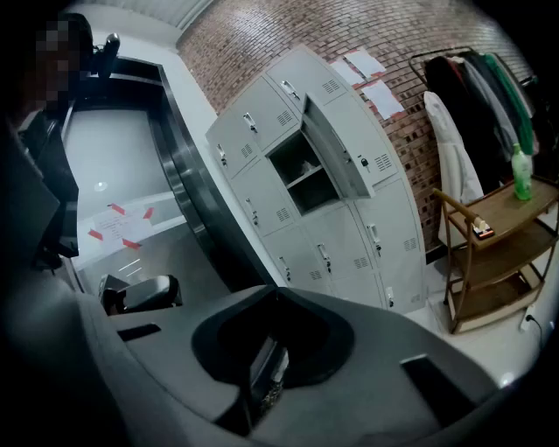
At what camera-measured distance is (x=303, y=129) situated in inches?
22.56

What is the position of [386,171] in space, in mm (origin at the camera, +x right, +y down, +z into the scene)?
(498, -244, 493)

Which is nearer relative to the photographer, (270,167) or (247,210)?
(270,167)

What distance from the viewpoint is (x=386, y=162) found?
481mm

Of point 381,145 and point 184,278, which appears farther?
point 184,278

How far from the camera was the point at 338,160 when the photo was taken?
0.465 m

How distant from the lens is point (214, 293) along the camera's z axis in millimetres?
745

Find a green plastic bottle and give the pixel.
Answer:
[521, 172]

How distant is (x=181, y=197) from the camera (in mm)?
787

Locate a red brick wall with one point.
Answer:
(262, 34)

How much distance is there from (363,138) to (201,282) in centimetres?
117.6

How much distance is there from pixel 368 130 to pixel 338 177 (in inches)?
10.86

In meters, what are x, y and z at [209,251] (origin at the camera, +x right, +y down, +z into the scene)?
(-0.474, 0.190, 0.824)

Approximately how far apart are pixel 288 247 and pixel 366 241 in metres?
0.473

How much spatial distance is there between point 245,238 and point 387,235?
2.692ft

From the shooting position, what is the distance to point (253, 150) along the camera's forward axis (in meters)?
0.729

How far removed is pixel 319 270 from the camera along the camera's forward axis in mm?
814

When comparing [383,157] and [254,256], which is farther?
[254,256]

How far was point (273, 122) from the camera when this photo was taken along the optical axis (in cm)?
62.5
